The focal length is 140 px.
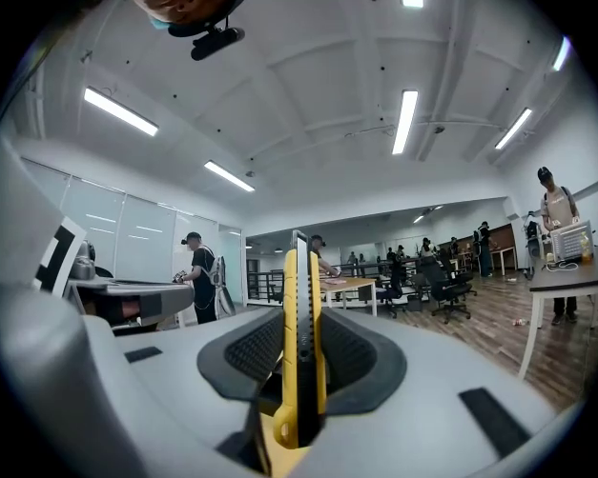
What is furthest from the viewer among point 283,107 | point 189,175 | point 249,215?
point 249,215

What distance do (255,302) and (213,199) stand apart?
3.37m

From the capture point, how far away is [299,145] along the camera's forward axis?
309.3 centimetres

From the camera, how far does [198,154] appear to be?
8.969 ft

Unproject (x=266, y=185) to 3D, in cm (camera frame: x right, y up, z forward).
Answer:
(-107.8, 178.8, 458.6)

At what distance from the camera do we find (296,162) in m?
3.70

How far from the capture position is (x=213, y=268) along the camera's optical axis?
6.010ft

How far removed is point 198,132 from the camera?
2.21 metres

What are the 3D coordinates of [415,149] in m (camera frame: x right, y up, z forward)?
(3.112, 2.403, 2.878)

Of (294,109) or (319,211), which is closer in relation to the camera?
(294,109)

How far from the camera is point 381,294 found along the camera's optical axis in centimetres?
249.9

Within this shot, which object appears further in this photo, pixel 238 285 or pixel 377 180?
pixel 238 285

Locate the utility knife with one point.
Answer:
(300,339)

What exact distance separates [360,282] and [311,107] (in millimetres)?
3442

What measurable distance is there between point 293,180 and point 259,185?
1.11 metres

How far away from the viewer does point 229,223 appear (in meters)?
4.13

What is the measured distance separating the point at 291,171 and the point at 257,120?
1814 millimetres

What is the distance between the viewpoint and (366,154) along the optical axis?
132.42 inches
